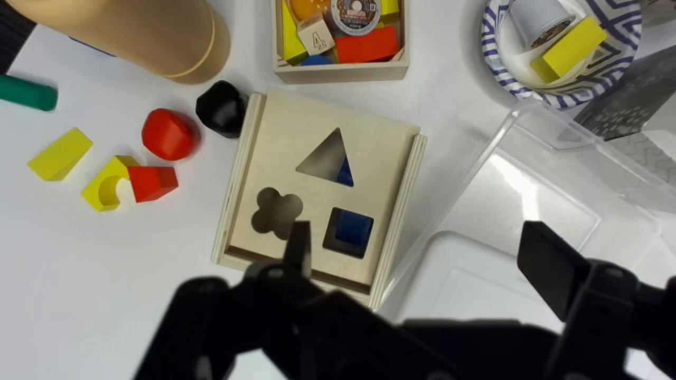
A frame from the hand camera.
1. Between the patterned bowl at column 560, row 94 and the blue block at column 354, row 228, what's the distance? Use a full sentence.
The segment joining the patterned bowl at column 560, row 94 and the blue block at column 354, row 228 has a length of 257 mm.
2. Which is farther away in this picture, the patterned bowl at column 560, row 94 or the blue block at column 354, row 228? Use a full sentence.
Out of the patterned bowl at column 560, row 94 and the blue block at column 354, row 228, the one further from the camera is the patterned bowl.
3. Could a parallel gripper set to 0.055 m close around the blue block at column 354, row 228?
Yes.
